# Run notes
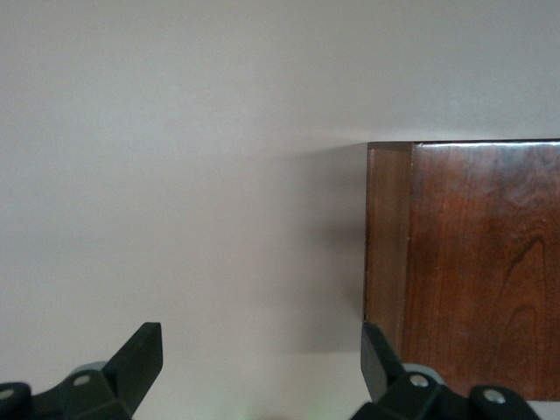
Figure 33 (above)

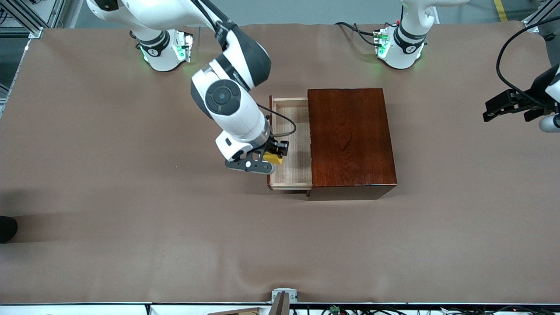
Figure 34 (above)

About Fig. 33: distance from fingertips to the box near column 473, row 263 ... 34.5 cm
